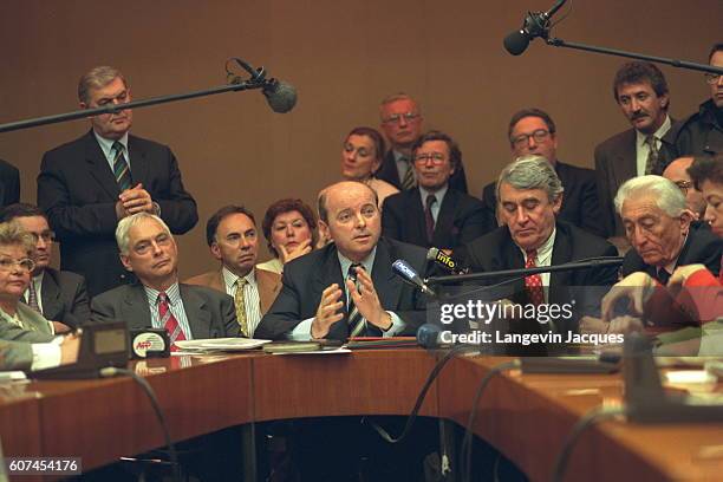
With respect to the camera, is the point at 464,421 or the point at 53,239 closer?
the point at 464,421

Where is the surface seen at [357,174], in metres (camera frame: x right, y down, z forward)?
(-0.02, -0.33, 10.36)

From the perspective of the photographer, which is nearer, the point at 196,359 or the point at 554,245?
the point at 196,359

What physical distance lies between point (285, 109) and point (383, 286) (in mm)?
1141

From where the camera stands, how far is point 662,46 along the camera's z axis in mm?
11964

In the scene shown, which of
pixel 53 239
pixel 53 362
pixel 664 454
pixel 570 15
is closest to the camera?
pixel 664 454

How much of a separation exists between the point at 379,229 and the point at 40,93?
5.15 meters

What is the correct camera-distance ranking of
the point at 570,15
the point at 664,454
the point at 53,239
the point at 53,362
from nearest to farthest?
the point at 664,454
the point at 53,362
the point at 53,239
the point at 570,15

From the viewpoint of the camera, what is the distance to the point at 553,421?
3.95m

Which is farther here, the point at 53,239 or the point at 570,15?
the point at 570,15

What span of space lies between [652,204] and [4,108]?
6.54 metres

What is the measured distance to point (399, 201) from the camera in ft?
32.2

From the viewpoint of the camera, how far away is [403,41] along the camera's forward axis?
40.5ft

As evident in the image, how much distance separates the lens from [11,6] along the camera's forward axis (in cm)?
1248

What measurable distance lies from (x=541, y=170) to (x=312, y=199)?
16.7ft

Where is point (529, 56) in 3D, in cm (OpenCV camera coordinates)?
(97, -107, 1225)

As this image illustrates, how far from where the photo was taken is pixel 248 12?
12408 mm

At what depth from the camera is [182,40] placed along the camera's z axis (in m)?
12.5

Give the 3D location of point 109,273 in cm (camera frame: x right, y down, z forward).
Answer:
(-106, 14, 891)

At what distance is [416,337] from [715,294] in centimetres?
178

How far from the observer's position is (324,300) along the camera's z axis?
22.6 feet

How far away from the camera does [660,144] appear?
9.07 m

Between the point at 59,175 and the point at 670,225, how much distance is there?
3320 mm
